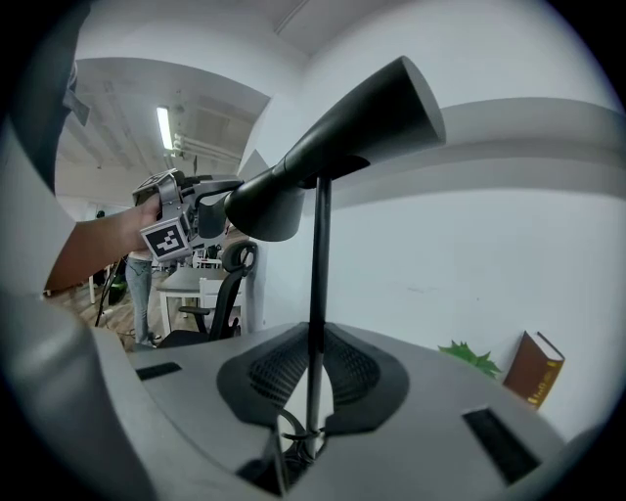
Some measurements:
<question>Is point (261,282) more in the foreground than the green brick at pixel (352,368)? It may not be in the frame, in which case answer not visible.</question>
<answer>not visible</answer>
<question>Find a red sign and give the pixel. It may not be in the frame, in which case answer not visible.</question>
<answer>not visible</answer>
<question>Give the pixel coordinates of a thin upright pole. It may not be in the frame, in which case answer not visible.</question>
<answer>(317,265)</answer>
